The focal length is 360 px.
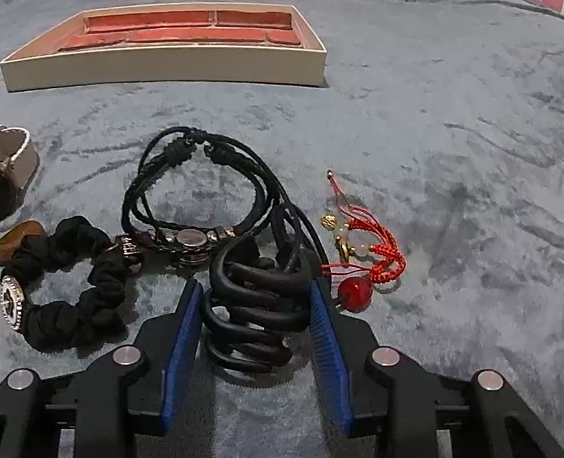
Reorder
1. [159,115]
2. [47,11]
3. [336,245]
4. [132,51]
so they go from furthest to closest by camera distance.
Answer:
[47,11]
[132,51]
[159,115]
[336,245]

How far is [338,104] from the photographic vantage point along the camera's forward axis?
293mm

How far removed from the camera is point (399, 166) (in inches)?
9.28

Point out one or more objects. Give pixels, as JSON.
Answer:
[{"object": "red cord bracelet", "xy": [362, 249]}, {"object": "black cord bracelet", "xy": [194, 191]}, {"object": "black scrunchie", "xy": [72, 290]}]

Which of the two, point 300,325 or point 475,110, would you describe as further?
point 475,110

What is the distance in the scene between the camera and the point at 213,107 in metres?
0.26

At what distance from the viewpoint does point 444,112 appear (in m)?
0.30

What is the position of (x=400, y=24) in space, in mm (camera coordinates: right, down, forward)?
(231, -376, 568)

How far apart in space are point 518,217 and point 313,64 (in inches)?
8.55

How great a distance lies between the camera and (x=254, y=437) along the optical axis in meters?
0.11

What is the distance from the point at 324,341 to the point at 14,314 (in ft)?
0.40

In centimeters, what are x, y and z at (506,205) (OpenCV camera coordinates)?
(16.3, -1.3, 22.4)

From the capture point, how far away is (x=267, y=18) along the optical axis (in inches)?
18.25

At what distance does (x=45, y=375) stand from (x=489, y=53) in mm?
619

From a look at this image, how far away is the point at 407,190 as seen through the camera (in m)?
0.22

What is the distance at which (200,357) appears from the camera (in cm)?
13.0

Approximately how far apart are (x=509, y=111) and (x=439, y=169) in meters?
0.18

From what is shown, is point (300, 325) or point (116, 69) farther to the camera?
point (116, 69)
